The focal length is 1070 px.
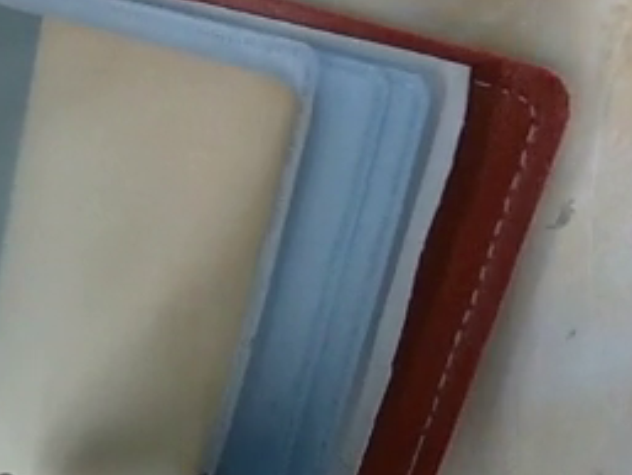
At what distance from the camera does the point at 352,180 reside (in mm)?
137

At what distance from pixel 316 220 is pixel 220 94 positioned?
0.067ft

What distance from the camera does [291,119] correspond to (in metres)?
0.138

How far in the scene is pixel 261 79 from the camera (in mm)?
139

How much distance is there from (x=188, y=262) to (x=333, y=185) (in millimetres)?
22

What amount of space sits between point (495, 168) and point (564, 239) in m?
0.012

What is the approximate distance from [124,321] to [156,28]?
0.129 feet

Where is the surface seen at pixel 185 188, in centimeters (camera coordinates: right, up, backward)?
(-1.8, 0.6, -14.2)

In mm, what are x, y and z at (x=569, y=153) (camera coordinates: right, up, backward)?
(30, 10, -138)

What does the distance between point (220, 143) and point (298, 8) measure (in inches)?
0.79

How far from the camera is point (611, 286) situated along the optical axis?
0.457ft

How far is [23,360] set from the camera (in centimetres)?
14.9

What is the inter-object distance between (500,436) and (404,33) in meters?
0.054

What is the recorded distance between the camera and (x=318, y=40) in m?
0.139

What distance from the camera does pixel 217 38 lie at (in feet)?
0.458

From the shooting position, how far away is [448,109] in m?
0.135

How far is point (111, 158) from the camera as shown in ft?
0.473

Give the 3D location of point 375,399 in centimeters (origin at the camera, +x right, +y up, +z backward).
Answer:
(0.7, -2.1, -14.2)
